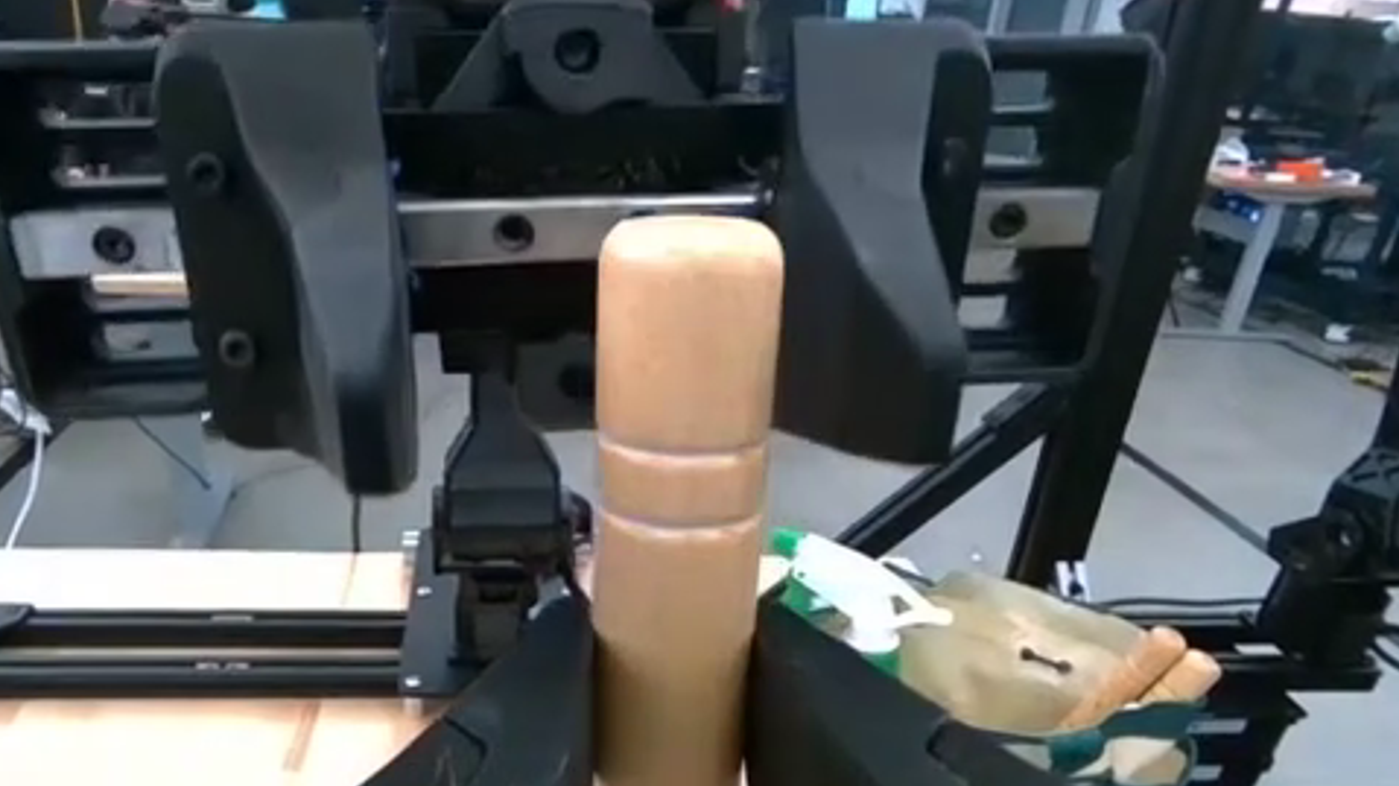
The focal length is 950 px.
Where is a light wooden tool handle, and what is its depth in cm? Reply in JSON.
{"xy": [684, 571], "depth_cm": 9.0}
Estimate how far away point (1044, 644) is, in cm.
51.4
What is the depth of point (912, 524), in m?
0.593
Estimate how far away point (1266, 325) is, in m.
4.942
